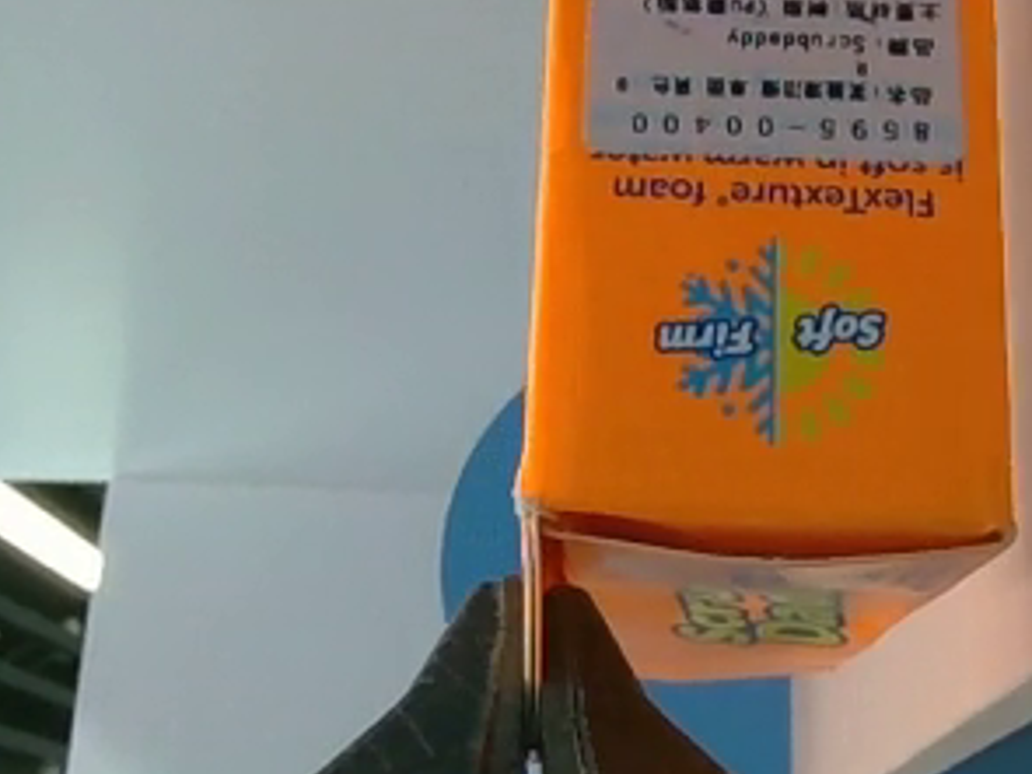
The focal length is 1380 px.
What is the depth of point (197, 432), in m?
1.03
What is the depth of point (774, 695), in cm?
49.7
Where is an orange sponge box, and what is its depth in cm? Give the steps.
Position in the image: (767, 460)
Endpoints: (547, 119), (995, 119)
Size in pixels = 995 - 547 = 448 px
Real size ≈ 4.0 cm
Depth = focal length * real size / size in pixels = 1380 * 4.0 / 448 = 12.3 cm
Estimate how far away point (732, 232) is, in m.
0.12
